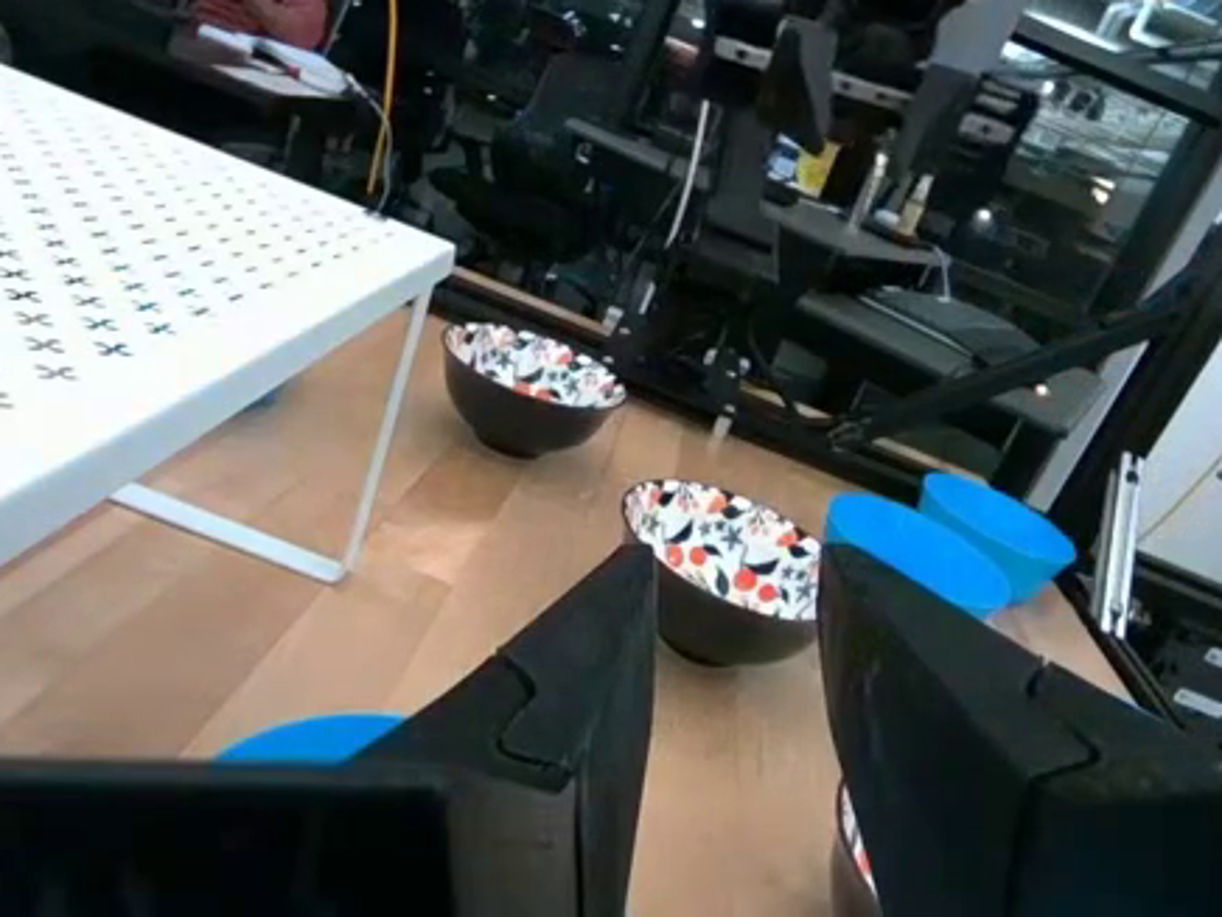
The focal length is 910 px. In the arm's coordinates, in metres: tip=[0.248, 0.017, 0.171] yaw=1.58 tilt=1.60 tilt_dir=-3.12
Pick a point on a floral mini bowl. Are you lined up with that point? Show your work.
Floral mini bowl: at (732, 553)
Where the gripper would land if lowered straight down: (611, 795)
Gap right in the image ≈ 0.104 m
Gap up in the image ≈ 0.352 m
Image right, in the arm's axes = (cos(yaw), sin(yaw)) = (cos(1.58), sin(1.58)) = (-0.009, 1.000)
Image up, in the arm's axes = (-sin(yaw), cos(yaw)) = (-1.000, -0.009)
Move = gap right × image right + gap up × image up = 0.104 × (-0.009, 1.000) + 0.352 × (-1.000, -0.009) = (-0.353, 0.101) m
New position = tip + move = (0.248, 0.017) + (-0.353, 0.101) = (-0.105, 0.118) m
Length of the move = √((-0.353)² + 0.101²) = 0.367 m
Lined up (within 0.02 m)? 0.367 ≥ 0.02, so no
